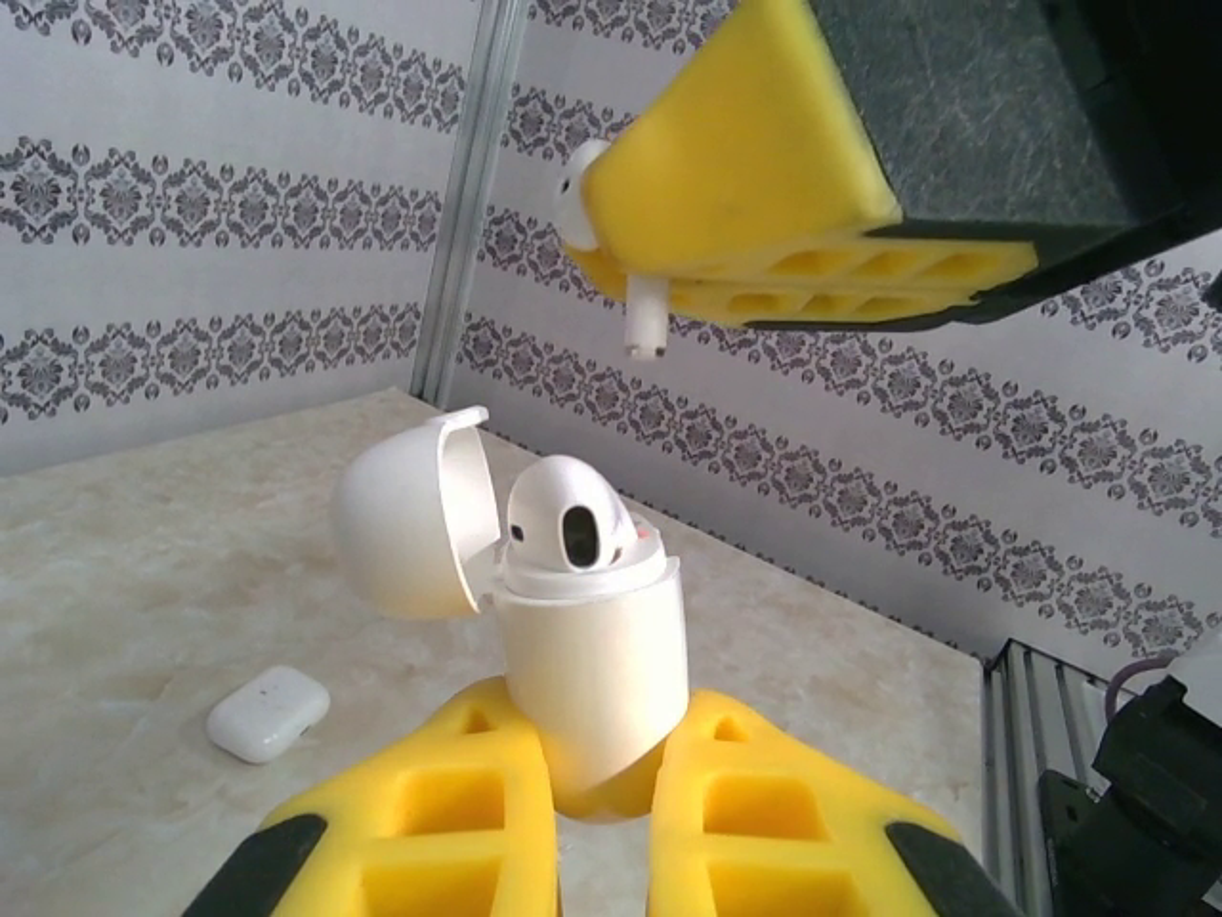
A gripper closing on the closed white rounded case near x=268, y=711 needs an opening of about 5.5 cm.
A string stretched from the closed white rounded case near x=268, y=711 to the white charging case near x=590, y=640 would measure 37.9 cm.
